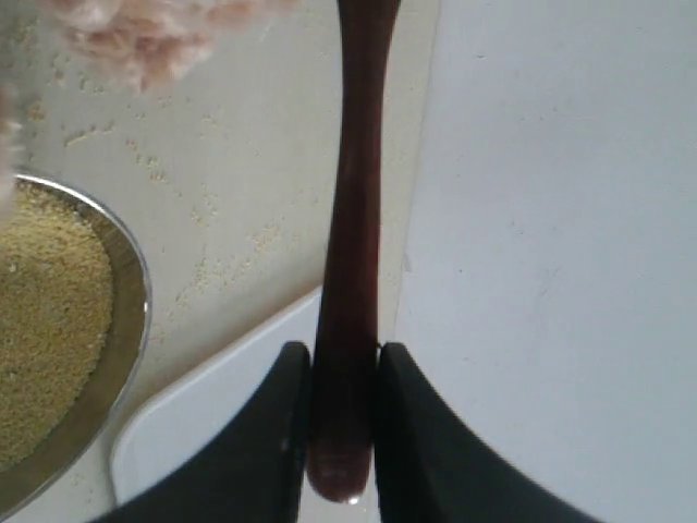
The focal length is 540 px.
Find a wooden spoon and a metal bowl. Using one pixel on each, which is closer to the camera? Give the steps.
Wooden spoon: pixel (346, 345), depth ≈ 10.9 cm
Metal bowl: pixel (23, 482), depth ≈ 21.3 cm
Depths: 10.9 < 21.3
Answer: wooden spoon
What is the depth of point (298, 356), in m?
0.107
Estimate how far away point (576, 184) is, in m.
0.451
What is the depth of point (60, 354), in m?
0.225
